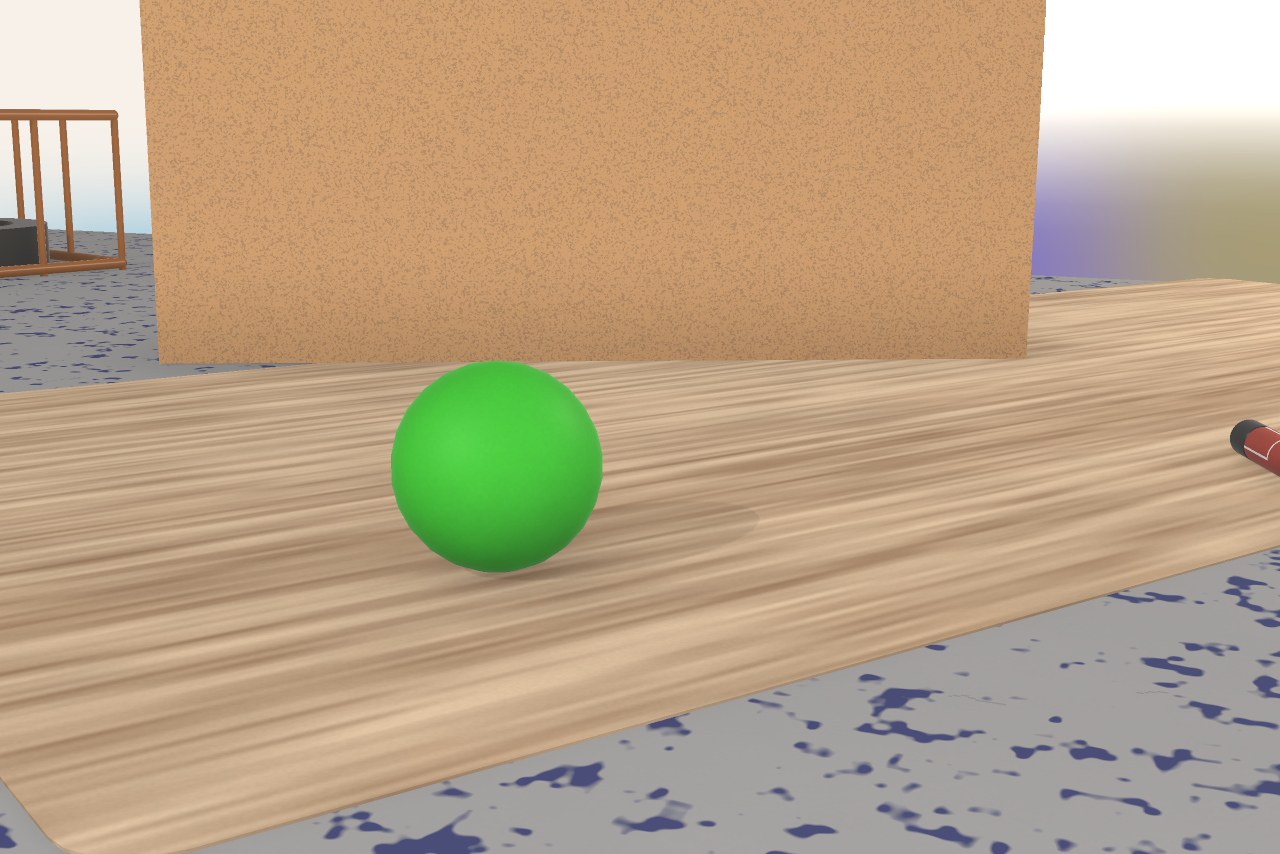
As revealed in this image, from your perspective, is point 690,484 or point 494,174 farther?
point 494,174

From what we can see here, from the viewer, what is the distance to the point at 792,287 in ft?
1.768

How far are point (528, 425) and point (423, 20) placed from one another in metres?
0.277

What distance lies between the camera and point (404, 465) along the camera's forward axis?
10.97 inches

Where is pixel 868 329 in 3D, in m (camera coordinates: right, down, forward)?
(0.080, -0.034, 0.544)

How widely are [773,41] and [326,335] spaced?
0.180m

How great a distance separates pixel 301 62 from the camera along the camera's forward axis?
510 millimetres

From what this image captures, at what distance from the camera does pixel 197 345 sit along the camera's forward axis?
0.526 m

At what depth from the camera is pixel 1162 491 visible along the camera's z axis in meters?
0.359

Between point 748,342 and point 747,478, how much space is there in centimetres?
17.9

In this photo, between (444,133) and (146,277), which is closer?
(444,133)

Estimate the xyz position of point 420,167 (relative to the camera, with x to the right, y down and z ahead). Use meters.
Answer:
(-0.073, -0.087, 0.520)

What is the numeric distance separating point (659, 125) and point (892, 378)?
0.379 feet

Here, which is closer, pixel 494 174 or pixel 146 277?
pixel 494 174

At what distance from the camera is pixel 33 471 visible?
37.0 cm

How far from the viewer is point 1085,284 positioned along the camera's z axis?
0.796m

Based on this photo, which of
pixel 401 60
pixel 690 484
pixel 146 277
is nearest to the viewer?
pixel 690 484

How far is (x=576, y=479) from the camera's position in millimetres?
279

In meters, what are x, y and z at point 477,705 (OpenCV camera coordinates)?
(-0.024, 0.041, 0.227)

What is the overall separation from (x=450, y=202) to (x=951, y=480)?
22.5 centimetres

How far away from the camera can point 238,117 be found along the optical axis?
51.2cm

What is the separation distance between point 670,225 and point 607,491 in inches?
7.72

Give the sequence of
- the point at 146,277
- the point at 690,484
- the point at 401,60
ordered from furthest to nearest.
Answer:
the point at 146,277
the point at 401,60
the point at 690,484
